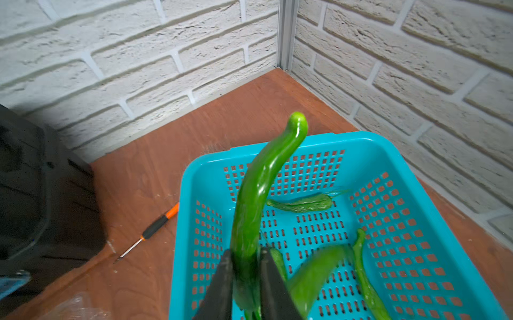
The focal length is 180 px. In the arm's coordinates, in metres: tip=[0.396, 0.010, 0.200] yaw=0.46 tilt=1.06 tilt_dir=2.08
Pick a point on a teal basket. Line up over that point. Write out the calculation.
Teal basket: pixel (424, 277)
Spot straight below the gripper: (251, 260)
Gap right in the picture ~ 0.174 m
Gap up in the picture ~ 0.001 m
Picture right, in the arm's axes = (cos(yaw), sin(yaw)) = (cos(0.46), sin(0.46)) = (0.896, 0.444)
Picture up, in the arm's axes = (-sin(yaw), cos(yaw)) = (-0.444, 0.896)
Move = gap right * picture right + gap up * picture up = 0.174 * (0.896, 0.444) + 0.001 * (-0.444, 0.896) = (0.155, 0.078) m
Goal = tip + move = (0.396, 0.010) + (0.155, 0.078) = (0.551, 0.088) m
Length of the move = sqrt(0.155**2 + 0.078**2) = 0.174 m
Lined up before moving (within 0.02 m)? 0.174 >= 0.02, so no
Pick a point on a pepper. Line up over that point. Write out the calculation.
Pepper: pixel (374, 303)
Spot straight below the gripper: (251, 260)
Gap right in the picture ~ 0.141 m
Gap up in the picture ~ -0.024 m
Picture right, in the arm's axes = (cos(yaw), sin(yaw)) = (cos(0.46), sin(0.46)) = (0.896, 0.444)
Picture up, in the arm's axes = (-sin(yaw), cos(yaw)) = (-0.444, 0.896)
Move = gap right * picture right + gap up * picture up = 0.141 * (0.896, 0.444) + (-0.024) * (-0.444, 0.896) = (0.137, 0.041) m
Goal = tip + move = (0.396, 0.010) + (0.137, 0.041) = (0.533, 0.051) m
Length of the move = sqrt(0.137**2 + 0.041**2) = 0.143 m
Lined up before moving (within 0.02 m)? 0.143 >= 0.02, so no
